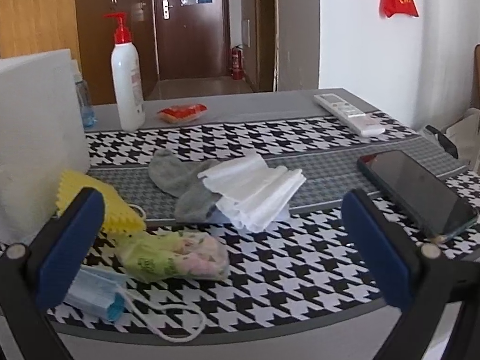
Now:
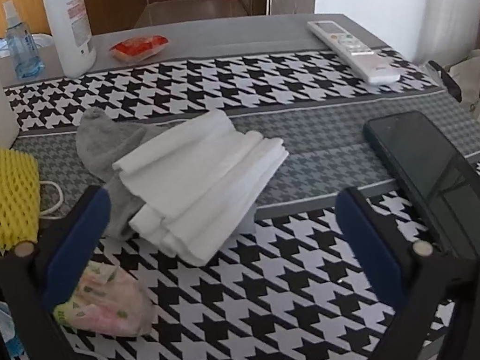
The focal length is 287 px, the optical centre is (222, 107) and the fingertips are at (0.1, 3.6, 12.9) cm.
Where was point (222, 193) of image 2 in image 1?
[268, 194]
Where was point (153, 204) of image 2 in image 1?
[228, 196]
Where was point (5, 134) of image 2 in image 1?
[82, 164]
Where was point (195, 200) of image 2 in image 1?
[253, 196]
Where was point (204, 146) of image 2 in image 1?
[251, 171]
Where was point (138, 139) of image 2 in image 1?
[203, 168]
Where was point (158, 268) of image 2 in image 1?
[226, 243]
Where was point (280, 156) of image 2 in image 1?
[301, 179]
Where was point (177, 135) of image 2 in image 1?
[234, 164]
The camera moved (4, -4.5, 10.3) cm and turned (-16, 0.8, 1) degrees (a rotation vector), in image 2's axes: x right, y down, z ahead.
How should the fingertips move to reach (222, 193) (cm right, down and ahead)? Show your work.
In image 1: (268, 194)
Lens distortion: small
With the camera's turn undone = (268, 194) rotated by (16, -0.8, -1) degrees = (263, 111)
Shift in y = 111 - 193 = -82 px
Pixels from centre = 111 - 107 = 4 px
Depth = (focal length * move down - pixels from centre * move ahead) / shift = (287 * (-4.5) - 4 * 10.3) / (-82) = (-1291.5 - 41.2) / (-82) = -1332.7 / (-82) = 16.3 cm
Right of the camera = (x - centre x) * depth / focal length = (222 - 222) * 16.3 / 287 = 0.0 cm
Down from the camera = (y - centre y) * depth / focal length = (193 - 107) * 16.3 / 287 = 4.9 cm
Offset = (right, down, depth) - fingertips = (0.0, 4.9, 16.3) - (0.1, 3.6, 12.9) = (-0.1, 1.3, 3.4) cm
Between the fingers? no
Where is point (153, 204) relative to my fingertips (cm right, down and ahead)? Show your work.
In image 1: (228, 196)
Lens distortion: small
With the camera's turn undone = (228, 196) rotated by (16, -0.8, -1) degrees = (225, 113)
Shift in y = 113 - 204 = -91 px
Pixels from centre = 113 - 107 = 6 px
Depth = (focal length * move down - pixels from centre * move ahead) / shift = (287 * (-4.5) - 6 * 10.3) / (-91) = (-1291.5 - 61.8) / (-91) = -1353.3 / (-91) = 14.9 cm
Right of the camera: about -3.8 cm
Down from the camera: about 5.3 cm
Offset = (right, down, depth) - fingertips = (-3.8, 5.3, 14.9) - (0.1, 3.6, 12.9) = (-3.9, 1.7, 2.0) cm
Between the fingers? no
